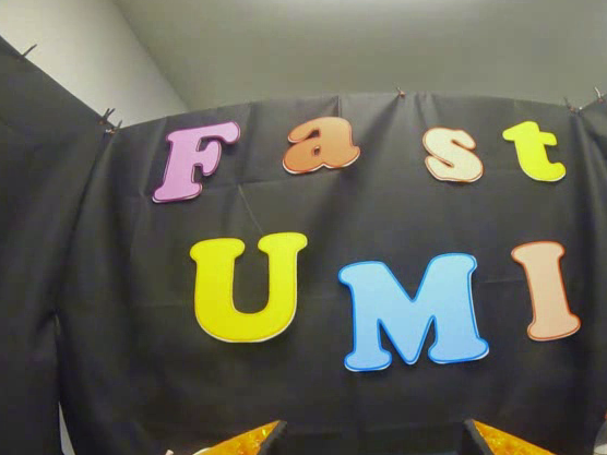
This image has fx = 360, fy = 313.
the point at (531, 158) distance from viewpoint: 992 mm
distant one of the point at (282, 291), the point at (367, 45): the point at (367, 45)
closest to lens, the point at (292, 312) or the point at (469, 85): the point at (292, 312)
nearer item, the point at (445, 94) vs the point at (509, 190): the point at (509, 190)
